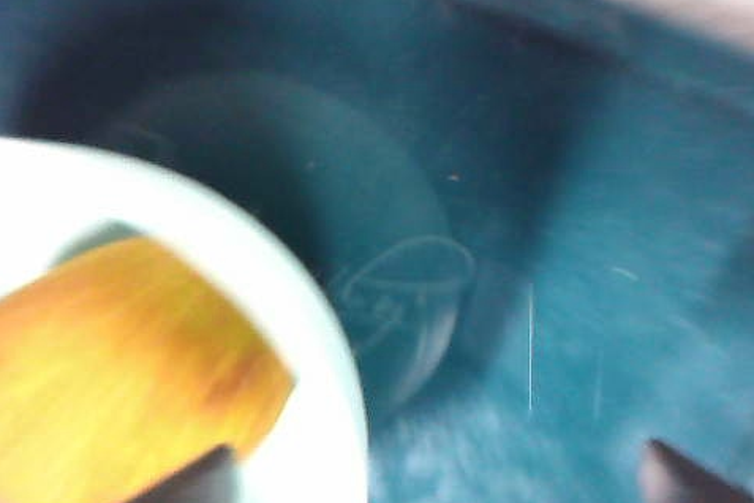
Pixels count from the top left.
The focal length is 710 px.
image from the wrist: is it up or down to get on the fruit up
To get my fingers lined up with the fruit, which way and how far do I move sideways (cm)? 5.8 to the left
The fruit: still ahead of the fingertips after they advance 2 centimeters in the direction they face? no
